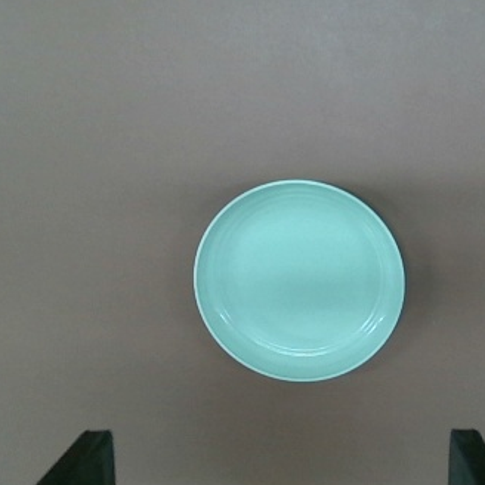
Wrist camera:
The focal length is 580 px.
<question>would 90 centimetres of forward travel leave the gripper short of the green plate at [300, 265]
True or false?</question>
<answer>false</answer>
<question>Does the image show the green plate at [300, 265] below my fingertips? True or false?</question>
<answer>false</answer>
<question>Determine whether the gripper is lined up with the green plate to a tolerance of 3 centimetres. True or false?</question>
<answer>true</answer>
